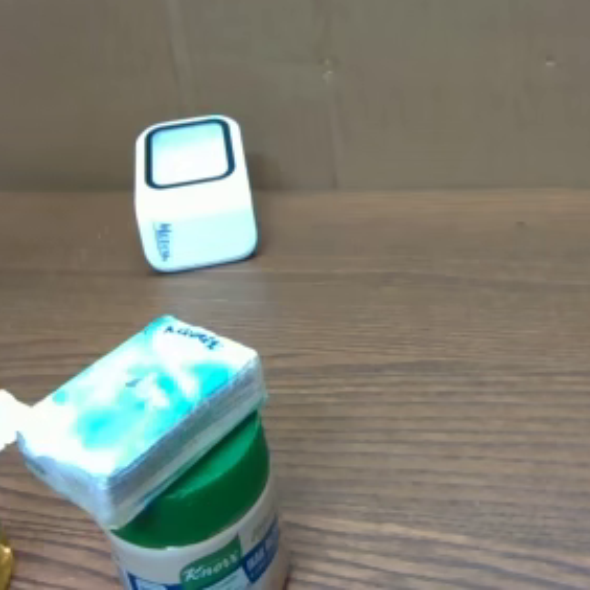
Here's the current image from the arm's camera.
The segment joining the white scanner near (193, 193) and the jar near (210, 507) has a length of 32.3 cm.
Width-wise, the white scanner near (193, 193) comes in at 8.8 cm.
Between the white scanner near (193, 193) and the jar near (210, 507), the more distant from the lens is the white scanner.
